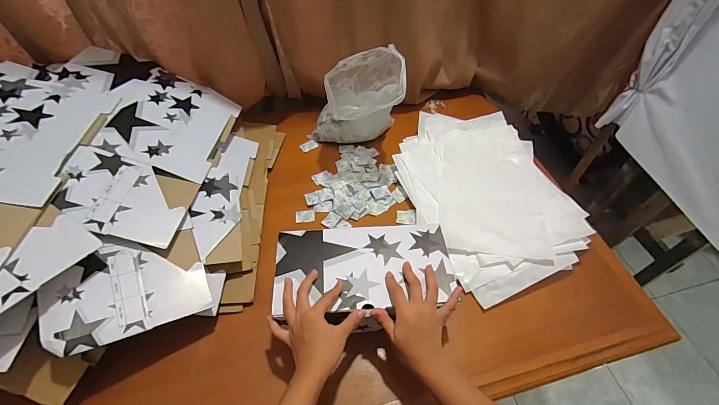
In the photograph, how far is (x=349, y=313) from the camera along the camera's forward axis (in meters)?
0.486

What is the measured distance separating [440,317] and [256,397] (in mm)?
302

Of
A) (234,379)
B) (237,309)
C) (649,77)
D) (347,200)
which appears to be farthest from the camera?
(649,77)

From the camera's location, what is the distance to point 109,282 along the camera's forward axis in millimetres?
504

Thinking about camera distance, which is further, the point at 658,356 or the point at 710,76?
the point at 658,356

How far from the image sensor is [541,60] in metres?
0.934

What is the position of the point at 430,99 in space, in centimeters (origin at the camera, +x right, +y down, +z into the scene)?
(21.4, -30.8, 101.0)

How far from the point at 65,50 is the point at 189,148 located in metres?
0.383

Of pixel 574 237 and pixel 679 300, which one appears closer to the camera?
pixel 574 237

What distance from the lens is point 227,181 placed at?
66.9 centimetres

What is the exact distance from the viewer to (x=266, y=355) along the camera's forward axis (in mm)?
548

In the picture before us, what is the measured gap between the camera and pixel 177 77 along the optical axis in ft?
2.501

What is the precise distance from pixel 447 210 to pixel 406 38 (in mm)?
408

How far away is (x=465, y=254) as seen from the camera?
2.091ft

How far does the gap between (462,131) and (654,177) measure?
1.766 feet

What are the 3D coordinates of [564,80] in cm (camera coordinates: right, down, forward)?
(63.1, -37.5, 102.4)

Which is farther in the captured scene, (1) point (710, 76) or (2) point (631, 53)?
(2) point (631, 53)

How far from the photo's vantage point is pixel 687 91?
2.673 ft

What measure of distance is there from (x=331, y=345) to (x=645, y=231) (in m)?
1.549

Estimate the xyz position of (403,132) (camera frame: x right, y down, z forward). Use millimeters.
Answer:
(117, -182, 882)

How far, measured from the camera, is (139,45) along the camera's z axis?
740 millimetres

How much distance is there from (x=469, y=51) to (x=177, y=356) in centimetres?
95.2

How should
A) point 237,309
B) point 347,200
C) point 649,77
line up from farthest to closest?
point 649,77, point 347,200, point 237,309
